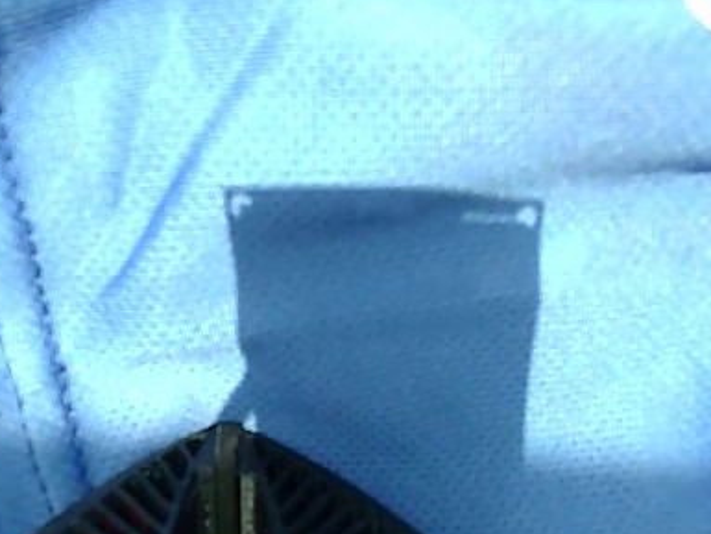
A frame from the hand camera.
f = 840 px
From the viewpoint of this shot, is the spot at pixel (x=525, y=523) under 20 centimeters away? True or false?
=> true
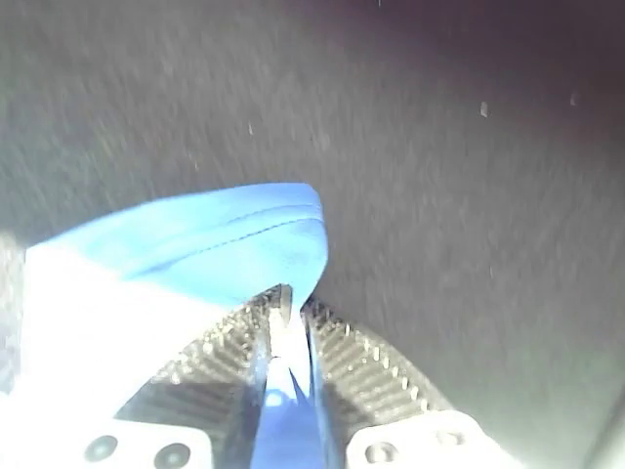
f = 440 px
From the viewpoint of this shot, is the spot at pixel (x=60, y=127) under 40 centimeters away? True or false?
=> true
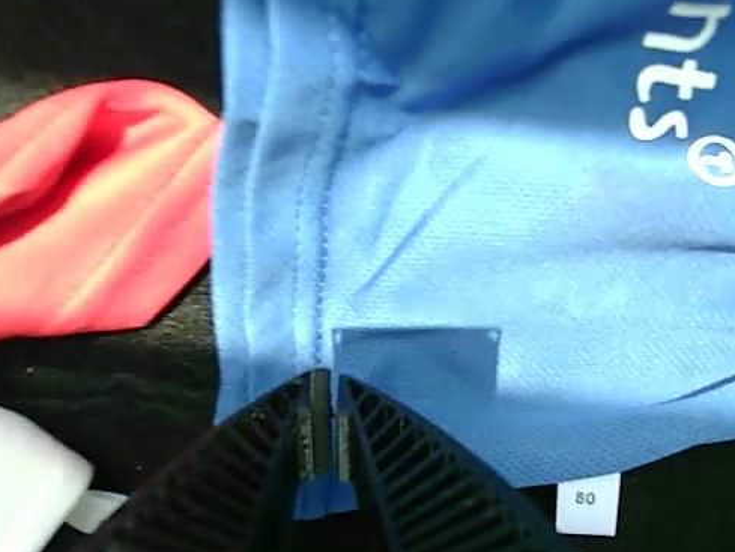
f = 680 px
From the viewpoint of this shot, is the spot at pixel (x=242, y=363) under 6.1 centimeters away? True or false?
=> false
